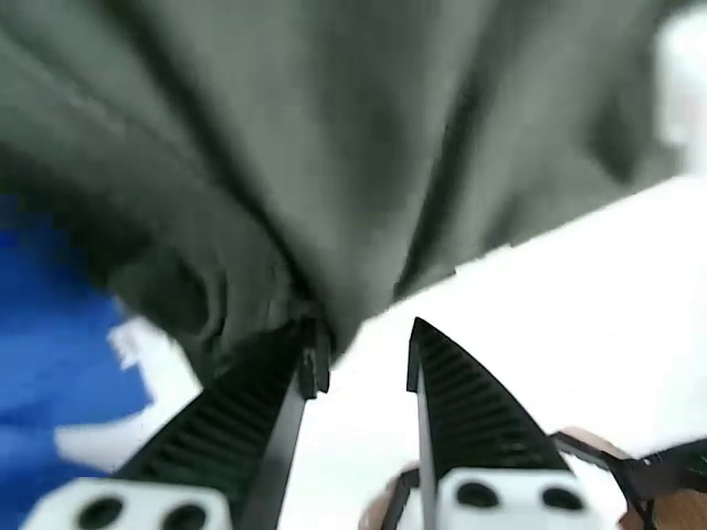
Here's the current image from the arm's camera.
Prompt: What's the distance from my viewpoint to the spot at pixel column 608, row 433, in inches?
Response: 8.6 in

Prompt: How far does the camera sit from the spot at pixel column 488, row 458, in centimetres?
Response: 8.2 cm

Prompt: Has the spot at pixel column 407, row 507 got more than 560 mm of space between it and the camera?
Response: no

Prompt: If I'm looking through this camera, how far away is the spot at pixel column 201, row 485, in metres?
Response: 0.078 m

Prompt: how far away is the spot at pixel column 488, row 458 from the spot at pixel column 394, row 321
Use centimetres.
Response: 8.6 cm

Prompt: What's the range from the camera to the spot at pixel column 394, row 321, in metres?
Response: 0.167 m

